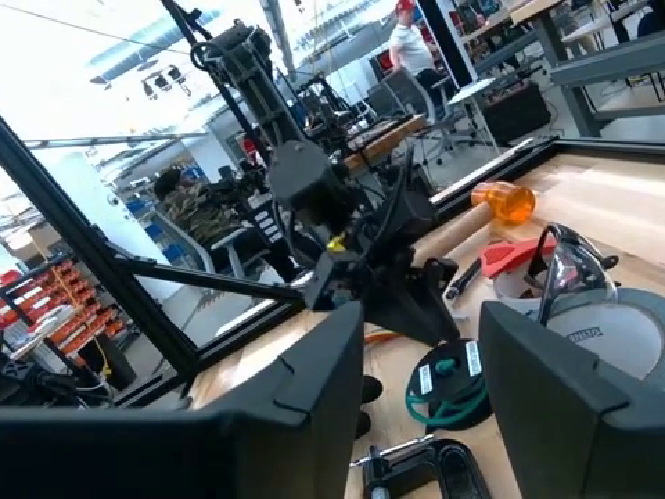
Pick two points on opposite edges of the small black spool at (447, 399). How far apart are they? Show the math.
True size ~ 6.8 cm
Opposite edges: (436, 347), (453, 428)
Size in pixels = sqrt((453 - 436)**2 + (428 - 347)**2) = 83 px
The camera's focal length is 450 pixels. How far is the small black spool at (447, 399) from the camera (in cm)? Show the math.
Depth = focal length * true size / size in pixels = 450 * 6.8 / 83 = 36.9 cm
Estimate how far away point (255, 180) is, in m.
2.626
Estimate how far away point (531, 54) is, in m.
4.939
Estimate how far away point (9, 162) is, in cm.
63.9
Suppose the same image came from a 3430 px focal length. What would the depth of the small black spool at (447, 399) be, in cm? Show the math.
Depth = focal length * true size / size in pixels = 3430 * 6.8 / 83 = 281.0 cm
